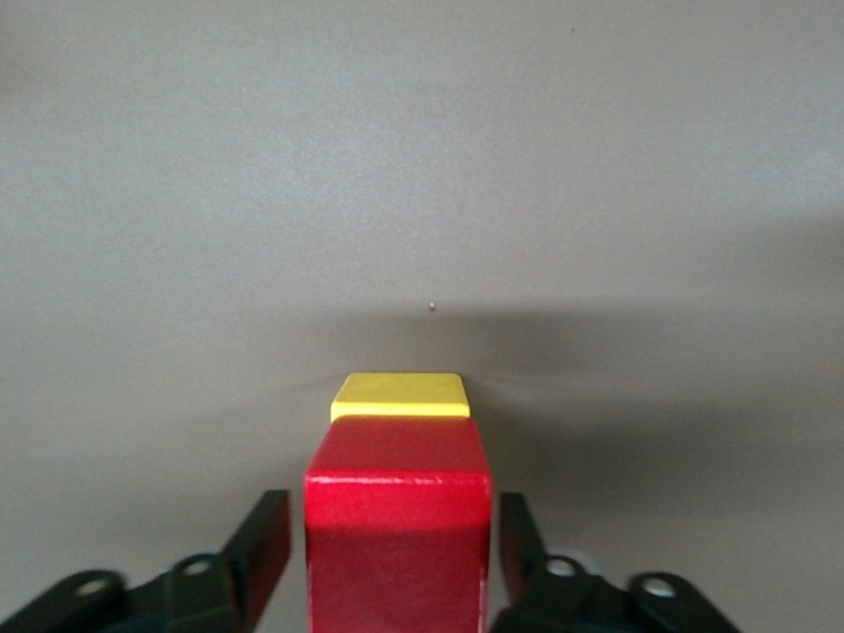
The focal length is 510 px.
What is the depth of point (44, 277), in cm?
21.4
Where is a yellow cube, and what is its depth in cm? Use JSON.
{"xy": [367, 394], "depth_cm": 19.0}
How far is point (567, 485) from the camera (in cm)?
23.2
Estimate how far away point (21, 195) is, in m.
0.21
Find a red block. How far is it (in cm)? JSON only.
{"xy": [397, 487], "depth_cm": 13.4}
